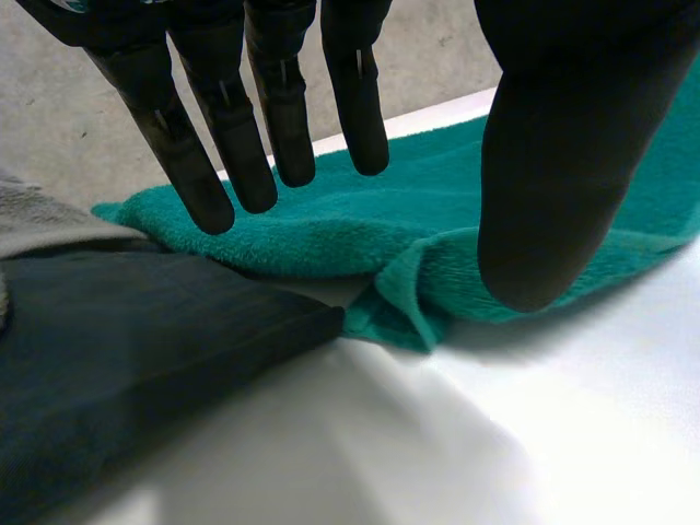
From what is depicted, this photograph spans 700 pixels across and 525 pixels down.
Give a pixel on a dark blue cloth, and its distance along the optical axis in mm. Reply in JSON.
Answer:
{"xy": [132, 362], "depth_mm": 159}

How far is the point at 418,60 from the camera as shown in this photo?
78.0cm

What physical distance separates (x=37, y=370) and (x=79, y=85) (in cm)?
55.2

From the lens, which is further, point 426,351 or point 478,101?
point 478,101

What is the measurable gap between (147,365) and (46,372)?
0.035m

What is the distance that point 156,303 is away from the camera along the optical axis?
19.7 cm

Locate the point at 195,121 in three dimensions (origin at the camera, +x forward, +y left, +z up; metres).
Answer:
(0.643, 0.235, 0.217)

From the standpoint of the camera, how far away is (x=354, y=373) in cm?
17.9

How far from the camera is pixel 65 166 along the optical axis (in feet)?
1.912

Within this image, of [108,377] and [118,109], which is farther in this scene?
[118,109]

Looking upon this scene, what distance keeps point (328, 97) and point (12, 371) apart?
0.661 meters

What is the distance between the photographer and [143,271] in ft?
0.745

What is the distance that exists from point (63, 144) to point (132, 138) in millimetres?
86

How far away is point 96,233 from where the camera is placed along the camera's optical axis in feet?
0.877

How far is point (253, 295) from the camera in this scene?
8.14 inches

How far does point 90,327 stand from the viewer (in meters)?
0.174

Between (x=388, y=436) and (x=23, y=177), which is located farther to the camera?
(x=23, y=177)

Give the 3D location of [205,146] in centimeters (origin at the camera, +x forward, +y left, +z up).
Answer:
(66.0, 22.5, 18.6)
